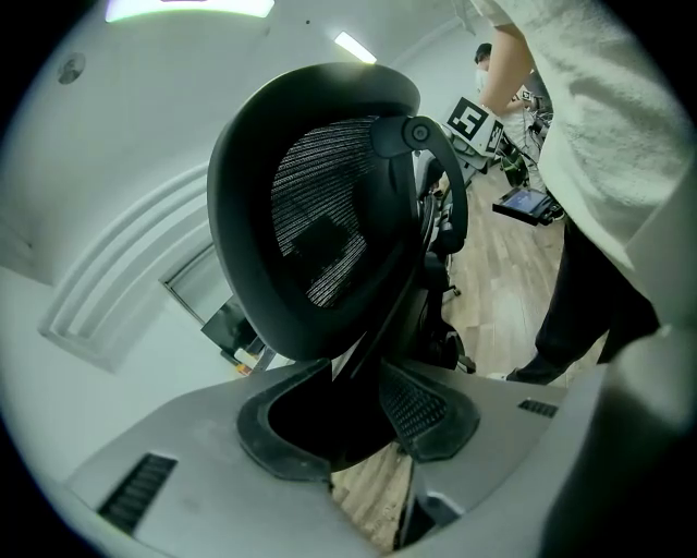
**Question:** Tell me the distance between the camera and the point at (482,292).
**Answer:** approximately 107.6 centimetres

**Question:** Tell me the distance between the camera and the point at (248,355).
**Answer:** approximately 98.8 centimetres

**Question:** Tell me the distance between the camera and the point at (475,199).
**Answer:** approximately 203.9 centimetres

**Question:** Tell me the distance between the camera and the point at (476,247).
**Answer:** approximately 142.9 centimetres

